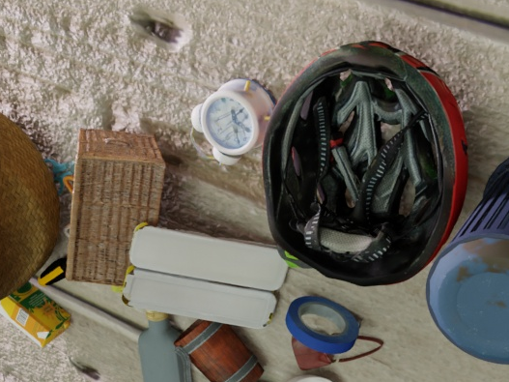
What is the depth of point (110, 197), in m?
1.132
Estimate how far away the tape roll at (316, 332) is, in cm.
111.8
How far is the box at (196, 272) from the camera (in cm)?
116.7
